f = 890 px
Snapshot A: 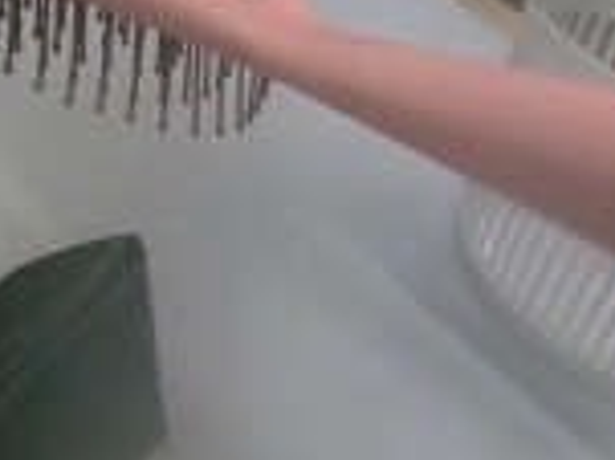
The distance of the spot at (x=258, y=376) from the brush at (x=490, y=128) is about 140 millimeters.
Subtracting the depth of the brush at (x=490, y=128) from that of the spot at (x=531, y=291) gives 153 millimeters.
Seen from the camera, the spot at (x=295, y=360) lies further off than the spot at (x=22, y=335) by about 185 millimeters.
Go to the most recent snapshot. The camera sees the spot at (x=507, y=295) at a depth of 292 millimeters.
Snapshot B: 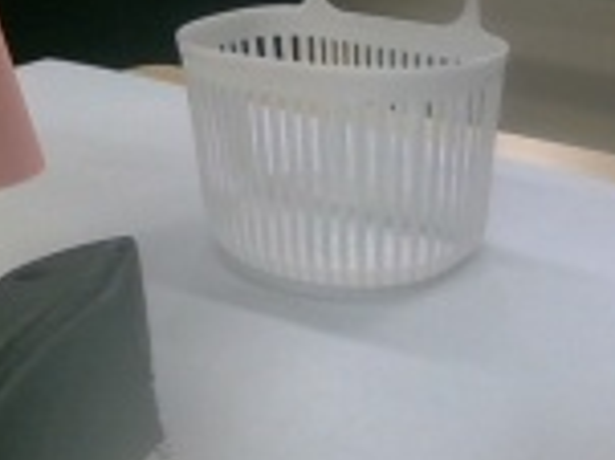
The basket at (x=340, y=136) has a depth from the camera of 333 millimeters.
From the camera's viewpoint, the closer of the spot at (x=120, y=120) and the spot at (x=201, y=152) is the spot at (x=201, y=152).
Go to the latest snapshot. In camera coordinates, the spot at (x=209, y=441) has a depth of 286 millimeters.
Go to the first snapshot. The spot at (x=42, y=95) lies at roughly 335 millimeters from the camera.
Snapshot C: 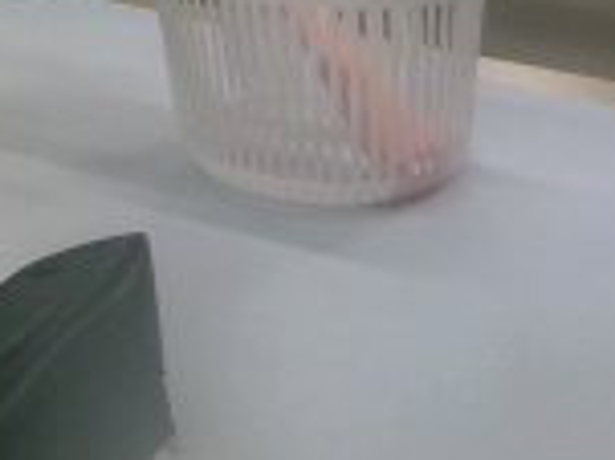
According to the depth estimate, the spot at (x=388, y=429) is 238 millimeters from the camera.
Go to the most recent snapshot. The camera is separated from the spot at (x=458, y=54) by 336 millimeters.
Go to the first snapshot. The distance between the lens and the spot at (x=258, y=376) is 251 millimeters.
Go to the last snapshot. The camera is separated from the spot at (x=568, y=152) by 390 millimeters.
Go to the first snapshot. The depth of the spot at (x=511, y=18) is 593 millimeters.
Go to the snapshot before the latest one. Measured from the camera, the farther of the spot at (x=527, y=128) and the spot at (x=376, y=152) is the spot at (x=527, y=128).
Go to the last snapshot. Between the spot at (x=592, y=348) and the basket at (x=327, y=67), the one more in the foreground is the spot at (x=592, y=348).
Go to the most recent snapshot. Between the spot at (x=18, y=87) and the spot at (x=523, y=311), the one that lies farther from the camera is the spot at (x=18, y=87).
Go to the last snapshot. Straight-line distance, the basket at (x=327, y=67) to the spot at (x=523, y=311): 113 millimeters.
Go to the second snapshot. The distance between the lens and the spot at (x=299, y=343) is 334 millimeters.
